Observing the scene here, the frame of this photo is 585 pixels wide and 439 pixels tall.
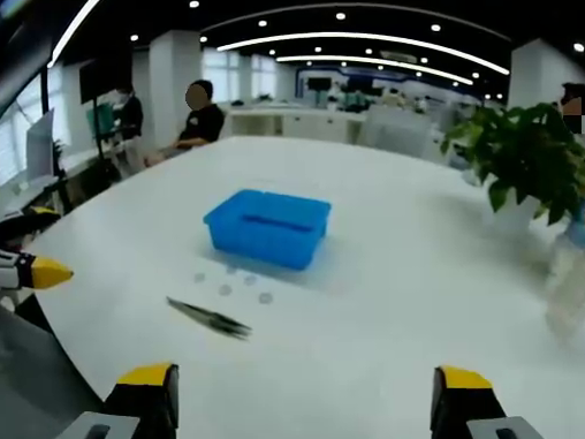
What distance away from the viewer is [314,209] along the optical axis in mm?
411

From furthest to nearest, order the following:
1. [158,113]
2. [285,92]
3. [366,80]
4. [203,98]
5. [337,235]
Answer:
[285,92], [366,80], [158,113], [203,98], [337,235]

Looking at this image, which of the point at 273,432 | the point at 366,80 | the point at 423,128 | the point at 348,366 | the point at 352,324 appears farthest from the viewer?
the point at 366,80

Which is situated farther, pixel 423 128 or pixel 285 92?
pixel 285 92

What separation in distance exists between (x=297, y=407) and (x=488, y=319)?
279 millimetres

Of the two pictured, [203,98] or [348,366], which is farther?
[203,98]

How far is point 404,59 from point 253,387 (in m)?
5.733

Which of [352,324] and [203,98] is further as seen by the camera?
[203,98]

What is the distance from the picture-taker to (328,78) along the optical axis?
180.17 inches

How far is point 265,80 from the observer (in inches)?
198.96

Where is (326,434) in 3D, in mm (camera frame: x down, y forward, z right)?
(180, 144, 27)

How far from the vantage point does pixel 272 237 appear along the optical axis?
0.325 m

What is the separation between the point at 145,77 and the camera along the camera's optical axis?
3144 mm

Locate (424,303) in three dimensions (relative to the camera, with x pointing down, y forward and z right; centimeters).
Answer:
(10.8, 27.4, 17.4)

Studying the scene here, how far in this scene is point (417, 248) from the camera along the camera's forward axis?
38.1cm

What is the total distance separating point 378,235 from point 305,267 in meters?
0.163

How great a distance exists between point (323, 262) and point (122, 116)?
253.9 centimetres

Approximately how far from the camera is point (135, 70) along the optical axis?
9.651 feet

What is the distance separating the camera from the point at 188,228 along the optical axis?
435 millimetres

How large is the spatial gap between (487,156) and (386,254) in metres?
0.346

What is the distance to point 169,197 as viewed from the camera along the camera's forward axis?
1.864ft

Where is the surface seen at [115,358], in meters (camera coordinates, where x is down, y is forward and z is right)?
(0.152, 0.191, -0.209)

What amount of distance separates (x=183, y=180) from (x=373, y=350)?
0.665m
